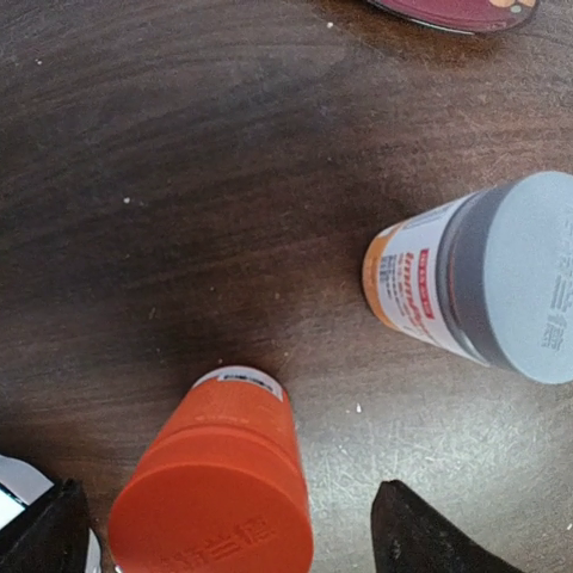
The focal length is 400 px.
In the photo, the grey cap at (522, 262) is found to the right of the gripper.
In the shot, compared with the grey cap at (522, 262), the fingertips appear lower.
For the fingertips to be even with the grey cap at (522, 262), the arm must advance 0.007 m.
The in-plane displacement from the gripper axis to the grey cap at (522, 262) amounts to 0.064 m to the right and 0.064 m up.
